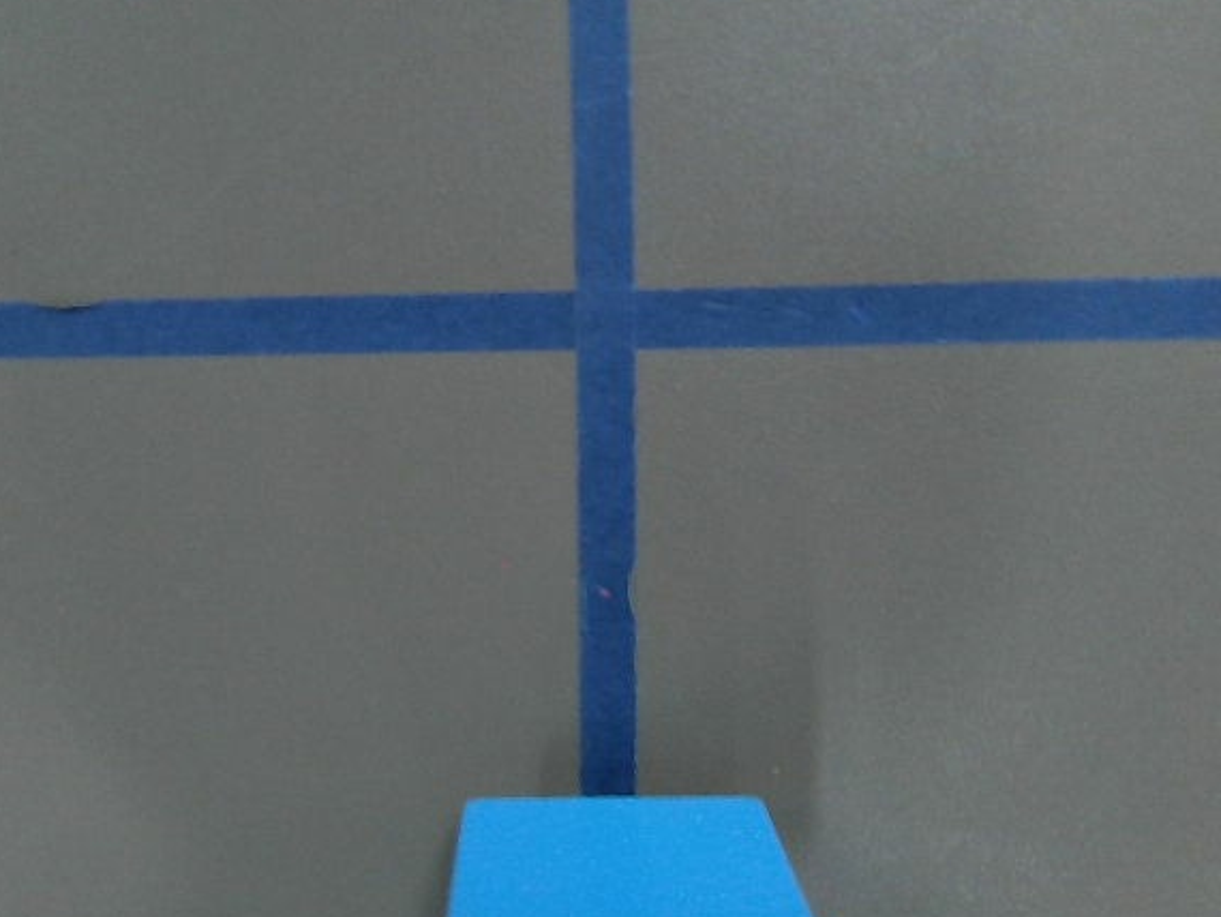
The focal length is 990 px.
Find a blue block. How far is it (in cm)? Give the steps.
Location: (590, 905)
Endpoints: (450, 905), (806, 905)
Apparent span = 806 − 450 = 356 px
Real span ≈ 4.7 cm
Depth = focal length × real span ÷ apparent span = 990 × 4.7 ÷ 356 = 13.1 cm
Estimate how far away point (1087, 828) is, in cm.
16.9
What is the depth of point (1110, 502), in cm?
16.5
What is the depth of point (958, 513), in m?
0.17
